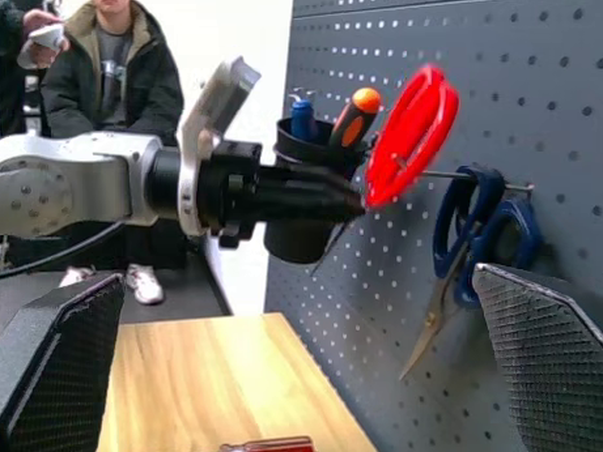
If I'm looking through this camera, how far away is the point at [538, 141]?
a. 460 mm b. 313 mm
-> b. 313 mm
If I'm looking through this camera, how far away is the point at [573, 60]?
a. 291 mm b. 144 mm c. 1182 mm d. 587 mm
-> a. 291 mm
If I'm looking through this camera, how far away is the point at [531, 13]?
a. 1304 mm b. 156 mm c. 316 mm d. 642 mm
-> c. 316 mm
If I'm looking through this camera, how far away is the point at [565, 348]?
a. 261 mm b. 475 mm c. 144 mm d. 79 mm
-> d. 79 mm
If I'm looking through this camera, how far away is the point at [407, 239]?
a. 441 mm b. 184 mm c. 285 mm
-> a. 441 mm
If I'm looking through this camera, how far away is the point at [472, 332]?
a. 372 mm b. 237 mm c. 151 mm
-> a. 372 mm
